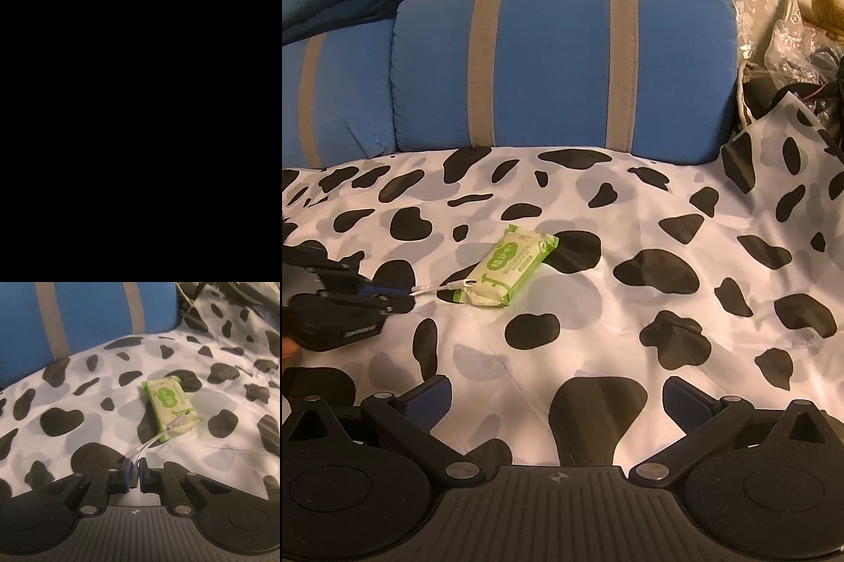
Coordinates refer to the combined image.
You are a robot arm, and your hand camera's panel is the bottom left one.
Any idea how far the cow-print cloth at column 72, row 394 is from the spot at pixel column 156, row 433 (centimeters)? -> I'd say 17.0 cm.
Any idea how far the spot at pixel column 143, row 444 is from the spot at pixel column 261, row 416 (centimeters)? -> I'd say 19.6 cm.
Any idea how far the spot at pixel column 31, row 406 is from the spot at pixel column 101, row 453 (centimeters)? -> I'd say 18.0 cm.
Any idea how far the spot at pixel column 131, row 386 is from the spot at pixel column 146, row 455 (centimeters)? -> I'd say 13.8 cm.
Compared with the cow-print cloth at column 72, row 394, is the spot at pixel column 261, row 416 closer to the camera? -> Yes
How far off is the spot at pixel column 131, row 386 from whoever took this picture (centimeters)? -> Roughly 27.5 cm.
